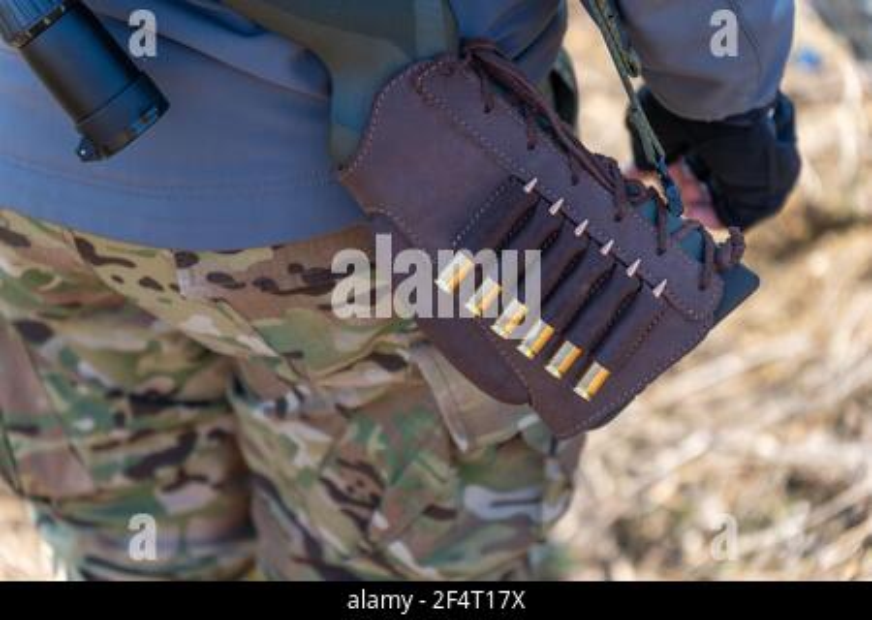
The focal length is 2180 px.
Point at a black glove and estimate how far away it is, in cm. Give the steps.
Location: (733, 155)
Endpoints: (646, 113), (797, 179)
Size in pixels = sqrt((797 - 646)^2 + (179 - 113)^2) = 165 px
Actual size: about 10.0 cm
Depth = focal length * actual size / size in pixels = 2180 * 10.0 / 165 = 132.1 cm
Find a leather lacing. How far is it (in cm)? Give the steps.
Location: (588, 159)
Endpoints: (464, 51), (725, 270)
Size in pixels = sqrt((725 - 464)^2 + (270 - 51)^2) = 341 px
Actual size: about 18.1 cm
Depth = focal length * actual size / size in pixels = 2180 * 18.1 / 341 = 115.7 cm
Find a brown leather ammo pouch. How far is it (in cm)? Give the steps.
Location: (543, 204)
Endpoints: (384, 88), (663, 371)
Size in pixels = sqrt((663 - 384)^2 + (371 - 88)^2) = 397 px
Actual size: about 21.1 cm
Depth = focal length * actual size / size in pixels = 2180 * 21.1 / 397 = 115.9 cm
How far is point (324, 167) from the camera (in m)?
1.158
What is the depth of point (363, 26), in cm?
110.9
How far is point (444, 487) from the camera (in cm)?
131.4
